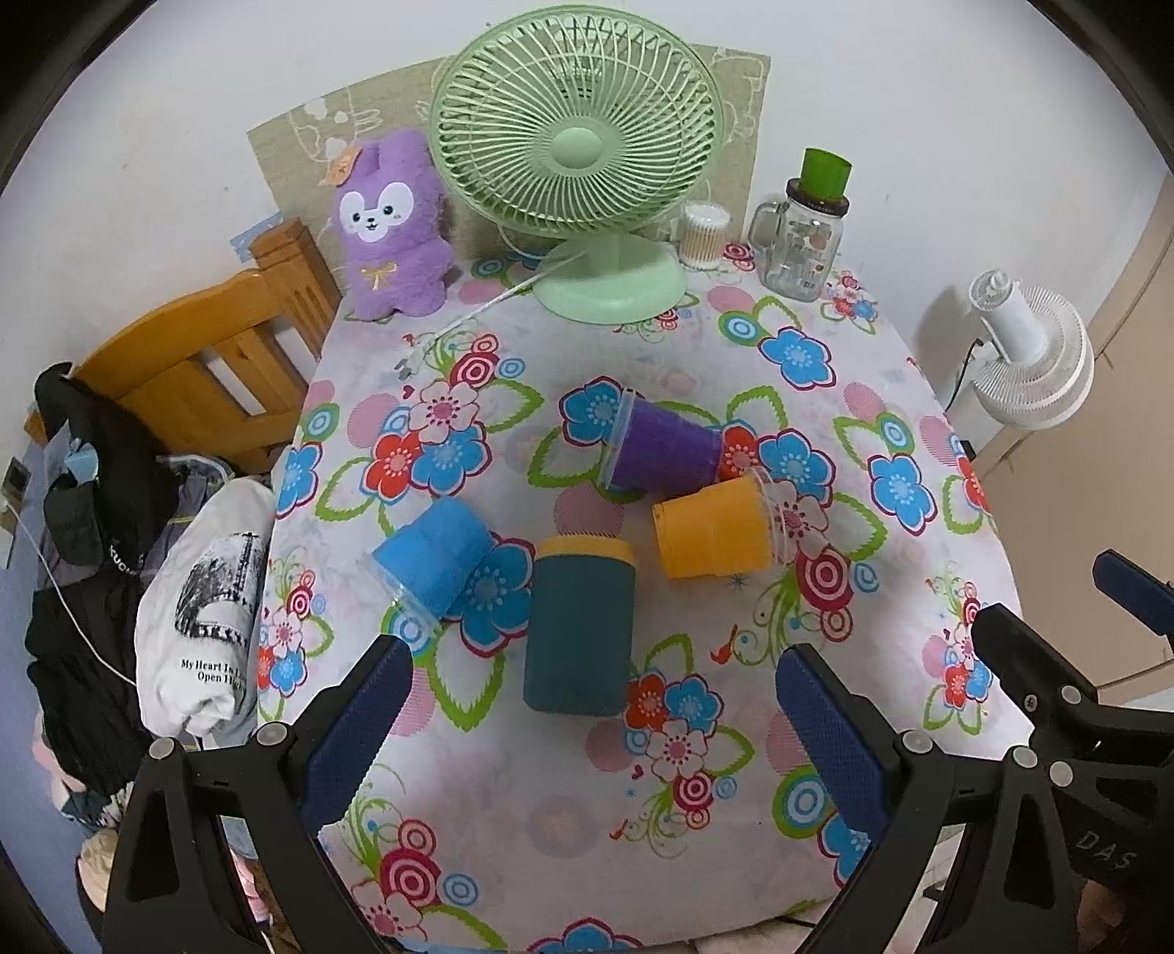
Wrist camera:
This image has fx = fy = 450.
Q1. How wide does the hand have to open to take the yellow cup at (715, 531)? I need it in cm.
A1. 8.0

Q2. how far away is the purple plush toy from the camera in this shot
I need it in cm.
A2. 35.4

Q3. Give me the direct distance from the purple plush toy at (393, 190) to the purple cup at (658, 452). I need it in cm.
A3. 39.6

